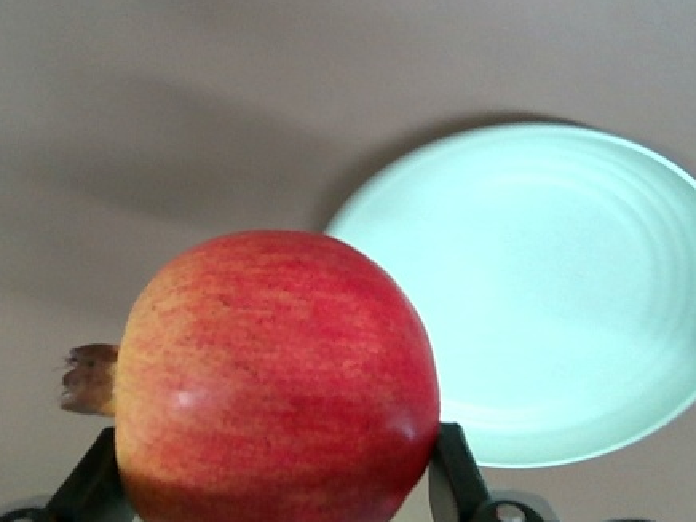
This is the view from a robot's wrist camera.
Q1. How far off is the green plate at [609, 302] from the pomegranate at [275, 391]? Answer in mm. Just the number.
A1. 266

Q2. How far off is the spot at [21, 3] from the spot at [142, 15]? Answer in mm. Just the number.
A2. 62

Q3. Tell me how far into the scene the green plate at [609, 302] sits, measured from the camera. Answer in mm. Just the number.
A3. 338

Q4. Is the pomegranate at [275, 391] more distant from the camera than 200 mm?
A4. no

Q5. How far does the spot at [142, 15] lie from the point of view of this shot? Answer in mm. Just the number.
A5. 285

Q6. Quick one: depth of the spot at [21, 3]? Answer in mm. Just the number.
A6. 287

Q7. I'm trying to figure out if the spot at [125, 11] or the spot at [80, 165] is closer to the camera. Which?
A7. spot at [125, 11]

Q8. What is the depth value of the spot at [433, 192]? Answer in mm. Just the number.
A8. 312

